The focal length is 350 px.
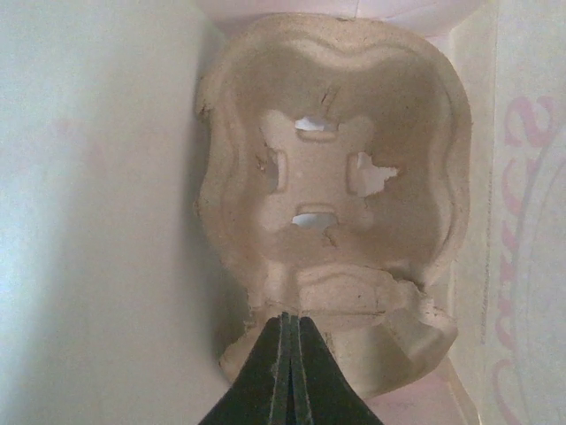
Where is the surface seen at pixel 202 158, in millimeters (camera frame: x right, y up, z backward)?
(-40, 29, -181)

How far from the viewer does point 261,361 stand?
68 mm

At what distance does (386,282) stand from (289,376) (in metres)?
0.111

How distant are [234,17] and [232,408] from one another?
18.3 cm

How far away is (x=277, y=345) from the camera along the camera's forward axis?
0.076 m

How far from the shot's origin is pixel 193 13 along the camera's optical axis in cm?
17.0

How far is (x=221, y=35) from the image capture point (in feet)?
0.597

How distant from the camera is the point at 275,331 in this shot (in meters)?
0.083

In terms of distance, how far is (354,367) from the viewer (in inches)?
6.60

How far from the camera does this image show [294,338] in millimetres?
79

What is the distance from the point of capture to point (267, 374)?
0.210 feet

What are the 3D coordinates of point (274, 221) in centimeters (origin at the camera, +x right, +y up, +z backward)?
(-0.3, -0.5, -21.4)

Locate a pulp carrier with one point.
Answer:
[327, 195]

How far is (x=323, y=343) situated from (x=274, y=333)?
0.012 meters
